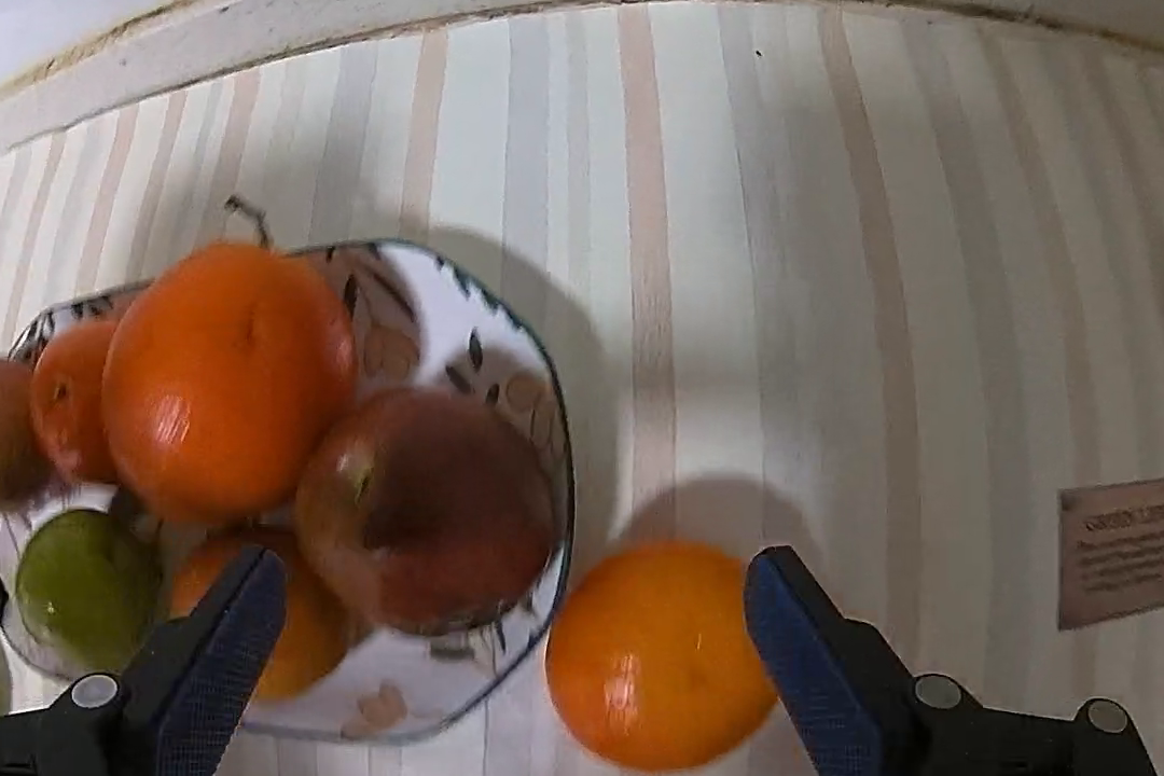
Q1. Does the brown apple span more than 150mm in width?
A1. no

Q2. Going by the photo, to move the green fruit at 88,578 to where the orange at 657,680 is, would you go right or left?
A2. right

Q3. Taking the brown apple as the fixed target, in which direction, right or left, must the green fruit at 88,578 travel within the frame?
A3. right

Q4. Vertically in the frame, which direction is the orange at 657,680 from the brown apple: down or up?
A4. down

